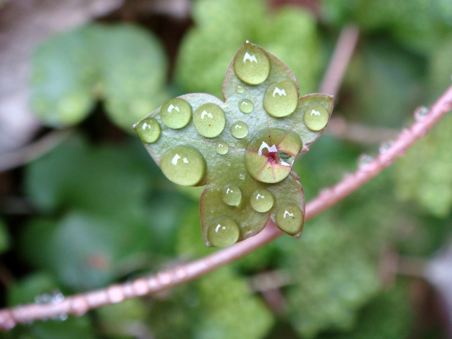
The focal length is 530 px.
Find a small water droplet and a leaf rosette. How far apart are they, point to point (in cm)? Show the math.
Small water droplet: pixel (183, 165), depth: about 4.7 cm
Leaf rosette: pixel (239, 146), depth: about 4.9 cm
Difference in the image plane: about 0.5 cm
Depth difference = 4.9 - 4.7 = 0.2 cm
Total distance = sqrt(difference in the image plane^2 + depth difference^2) = sqrt(0.5^2 + 0.2^2) = 0.5 cm
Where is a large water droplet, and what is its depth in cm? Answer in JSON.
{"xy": [272, 155], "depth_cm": 4.8}
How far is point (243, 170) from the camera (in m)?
0.049
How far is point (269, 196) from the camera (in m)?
0.050
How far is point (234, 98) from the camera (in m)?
0.048
